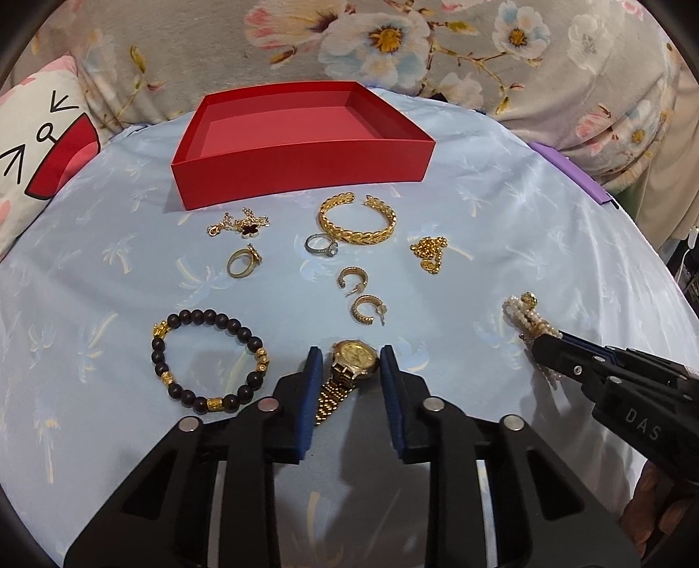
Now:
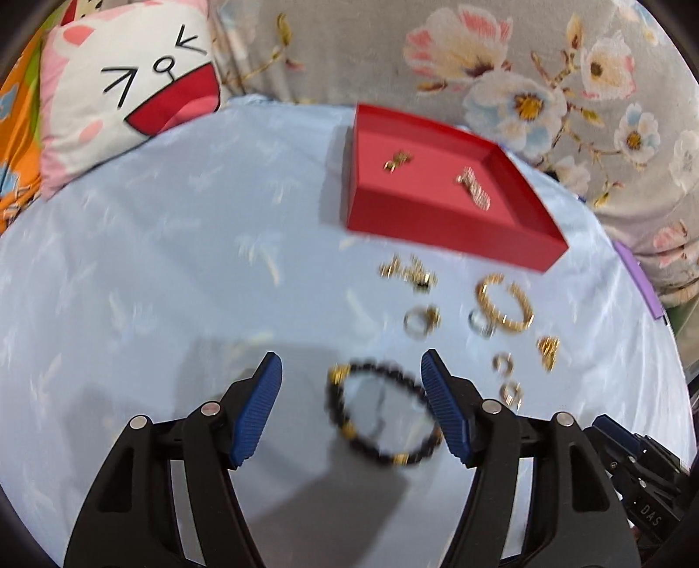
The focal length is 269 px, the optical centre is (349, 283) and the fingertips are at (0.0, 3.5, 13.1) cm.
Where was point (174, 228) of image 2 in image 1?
[65, 260]
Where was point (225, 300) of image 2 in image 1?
[91, 300]
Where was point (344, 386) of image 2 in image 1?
[165, 339]
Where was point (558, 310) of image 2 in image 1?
[445, 210]
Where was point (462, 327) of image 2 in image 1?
[297, 254]
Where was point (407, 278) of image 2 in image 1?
[235, 229]
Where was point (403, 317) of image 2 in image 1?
[226, 263]
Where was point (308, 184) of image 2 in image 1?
[161, 185]
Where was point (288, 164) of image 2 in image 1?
[148, 175]
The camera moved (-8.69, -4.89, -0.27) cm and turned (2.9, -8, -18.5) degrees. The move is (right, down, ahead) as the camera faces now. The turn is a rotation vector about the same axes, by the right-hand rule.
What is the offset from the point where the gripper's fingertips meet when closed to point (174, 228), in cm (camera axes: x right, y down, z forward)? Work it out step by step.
In image 1: (65, 260)
Lens distortion: too large to triangulate
Depth by eye ~ 18.6 cm
Right of the camera ~ -14.6 cm
Down from the camera ~ -4.6 cm
From the fingertips = (right, down, depth) - fingertips = (-14.6, -4.6, 18.6) - (0.0, 3.5, 13.1) = (-14.6, -8.1, 5.5) cm
Between the fingers? no
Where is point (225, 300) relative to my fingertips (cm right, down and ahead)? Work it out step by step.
In image 1: (91, 300)
Lens distortion: too large to triangulate
Depth by eye ~ 15.6 cm
Right of the camera ~ -7.8 cm
Down from the camera ~ 1.1 cm
From the fingertips = (right, down, depth) - fingertips = (-7.8, 1.1, 15.6) - (0.0, 3.5, 13.1) = (-7.8, -2.4, 2.5) cm
Between the fingers? no
